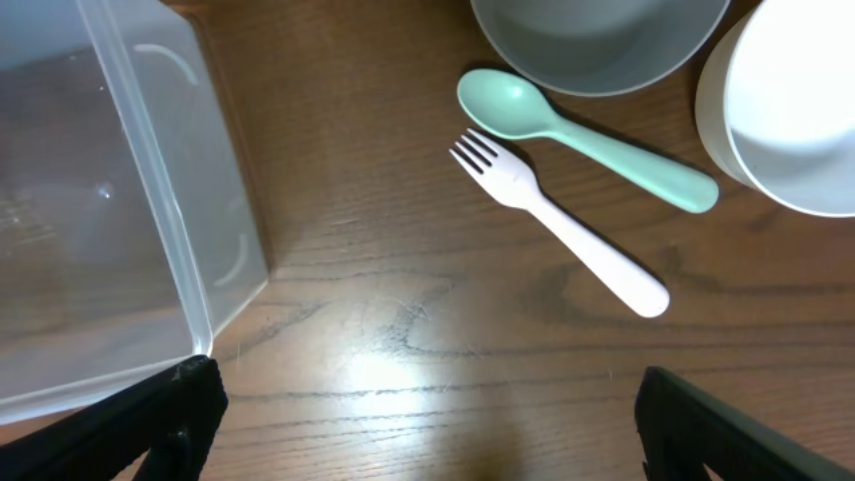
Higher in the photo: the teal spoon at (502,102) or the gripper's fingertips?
the teal spoon at (502,102)
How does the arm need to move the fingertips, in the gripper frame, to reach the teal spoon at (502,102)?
4.2 cm right; 4.1 cm up; 17.4 cm forward
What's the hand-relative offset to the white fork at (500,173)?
4.2 cm right; 0.3 cm up; 16.7 cm forward
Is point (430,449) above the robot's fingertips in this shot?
no
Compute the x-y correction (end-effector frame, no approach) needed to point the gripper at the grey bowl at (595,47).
9.3 cm right; 6.8 cm up
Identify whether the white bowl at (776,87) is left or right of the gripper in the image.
right
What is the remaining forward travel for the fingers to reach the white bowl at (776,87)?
18.0 cm
